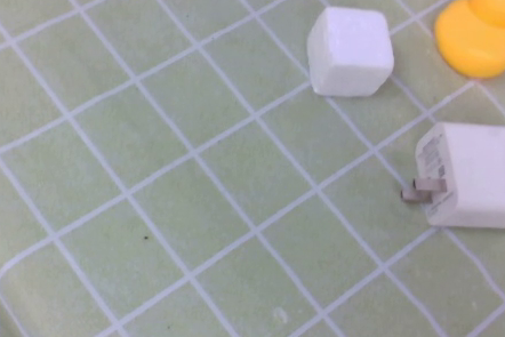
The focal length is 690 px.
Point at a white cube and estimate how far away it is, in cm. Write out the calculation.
Location: (352, 50)
Edge pixels: (350, 8), (350, 96)
Apparent size = 96 - 8 = 88 px
Real size: about 4.3 cm
Distance from the camera = focal length * real size / apparent size = 690 * 4.3 / 88 = 33.7 cm
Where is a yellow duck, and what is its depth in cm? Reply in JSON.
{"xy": [483, 24], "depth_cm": 36.3}
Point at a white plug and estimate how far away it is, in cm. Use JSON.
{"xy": [486, 175], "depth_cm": 32.1}
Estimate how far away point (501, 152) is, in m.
0.328
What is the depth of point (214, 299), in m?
0.305
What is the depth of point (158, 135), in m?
0.333
